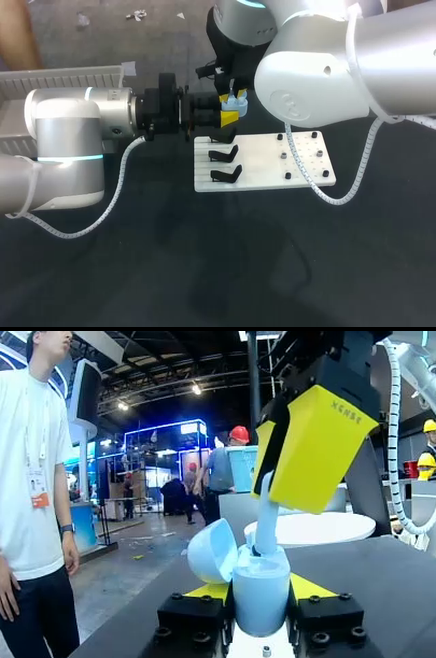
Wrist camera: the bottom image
I'd like the distance from the camera to the light-blue earbud case at [262, 605].
A: 0.08 m
B: 0.03 m
C: 0.02 m
D: 0.05 m
A
The light-blue earbud case at [262, 605] from the point at [91, 571], distance?
A: 2.87 m
B: 5.30 m
A
Measure the straight-line distance from the point at [131, 509] to the point at [155, 498].
A: 0.36 m
B: 0.71 m
B
Measured from the camera, is the point at [91, 571] farther than the point at [131, 509]?
A: No
B: Yes
A
